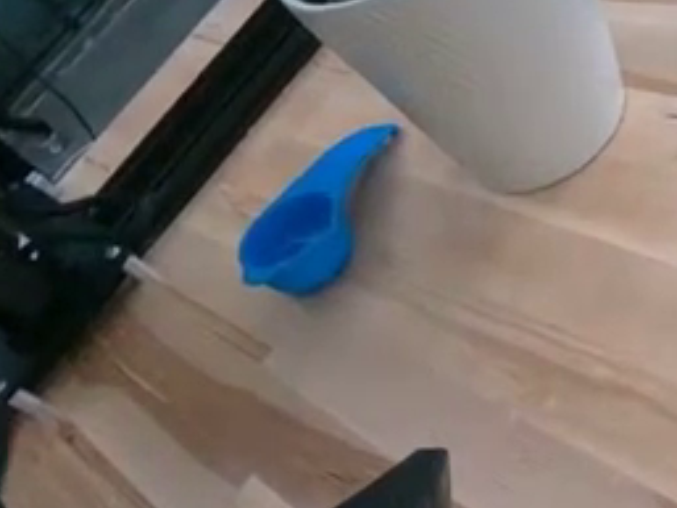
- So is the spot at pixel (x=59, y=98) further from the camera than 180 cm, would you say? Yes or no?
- yes
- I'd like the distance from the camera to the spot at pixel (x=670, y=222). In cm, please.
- 36.5 cm
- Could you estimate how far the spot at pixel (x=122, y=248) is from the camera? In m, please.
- 0.604 m
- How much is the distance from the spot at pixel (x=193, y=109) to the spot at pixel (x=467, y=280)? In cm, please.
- 31.9 cm
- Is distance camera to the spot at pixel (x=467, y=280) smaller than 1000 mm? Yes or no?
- yes
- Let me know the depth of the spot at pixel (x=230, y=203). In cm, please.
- 59.1 cm
